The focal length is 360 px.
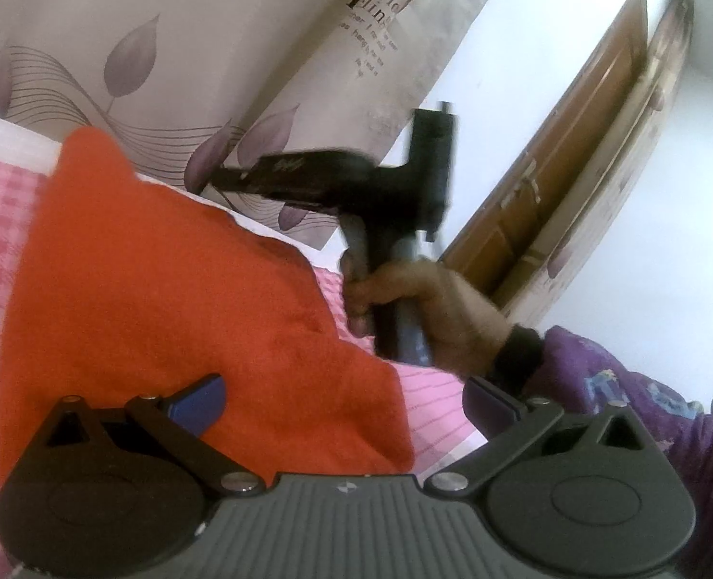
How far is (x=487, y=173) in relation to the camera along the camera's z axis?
778 mm

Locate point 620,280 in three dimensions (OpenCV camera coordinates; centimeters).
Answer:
(104.3, -3.7, 112.6)

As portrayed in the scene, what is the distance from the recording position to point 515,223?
102.0 centimetres

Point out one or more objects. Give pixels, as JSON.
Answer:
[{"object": "soft orange cloth", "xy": [158, 308]}]

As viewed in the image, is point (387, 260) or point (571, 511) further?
point (387, 260)

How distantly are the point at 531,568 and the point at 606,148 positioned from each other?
134.1 centimetres

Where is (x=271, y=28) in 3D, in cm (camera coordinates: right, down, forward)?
(-9.6, -30.3, 32.5)

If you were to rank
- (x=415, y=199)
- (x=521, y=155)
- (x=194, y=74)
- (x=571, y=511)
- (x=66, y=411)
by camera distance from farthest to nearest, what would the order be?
1. (x=521, y=155)
2. (x=194, y=74)
3. (x=415, y=199)
4. (x=66, y=411)
5. (x=571, y=511)

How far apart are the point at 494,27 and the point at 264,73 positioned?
1.473 ft

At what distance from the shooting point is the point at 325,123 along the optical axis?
0.432 m

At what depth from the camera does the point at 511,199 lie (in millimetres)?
914

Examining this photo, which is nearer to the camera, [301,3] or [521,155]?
[301,3]

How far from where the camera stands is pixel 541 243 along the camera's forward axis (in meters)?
1.131

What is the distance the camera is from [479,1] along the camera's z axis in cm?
40.3

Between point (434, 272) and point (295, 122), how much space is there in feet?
0.888

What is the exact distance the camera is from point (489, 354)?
9.81 inches

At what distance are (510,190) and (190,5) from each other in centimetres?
85.9

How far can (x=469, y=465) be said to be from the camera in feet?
0.214
